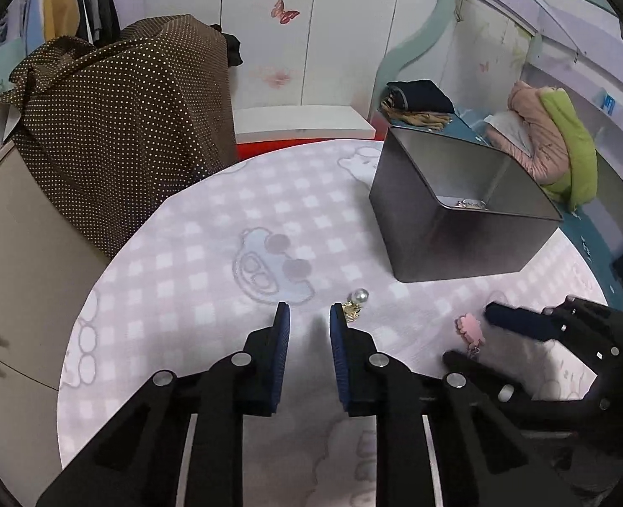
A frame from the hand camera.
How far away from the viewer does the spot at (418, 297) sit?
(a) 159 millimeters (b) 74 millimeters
(a) 159 millimeters
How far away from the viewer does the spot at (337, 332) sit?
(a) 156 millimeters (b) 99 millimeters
(b) 99 millimeters
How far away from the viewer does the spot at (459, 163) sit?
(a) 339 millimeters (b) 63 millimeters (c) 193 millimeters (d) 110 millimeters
(c) 193 millimeters
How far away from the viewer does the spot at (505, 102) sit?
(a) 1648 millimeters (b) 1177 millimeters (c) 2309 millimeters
(b) 1177 millimeters
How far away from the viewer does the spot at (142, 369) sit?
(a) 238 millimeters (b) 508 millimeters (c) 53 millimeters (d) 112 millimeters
(d) 112 millimeters
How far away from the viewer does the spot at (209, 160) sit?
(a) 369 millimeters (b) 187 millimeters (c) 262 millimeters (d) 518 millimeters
(d) 518 millimeters
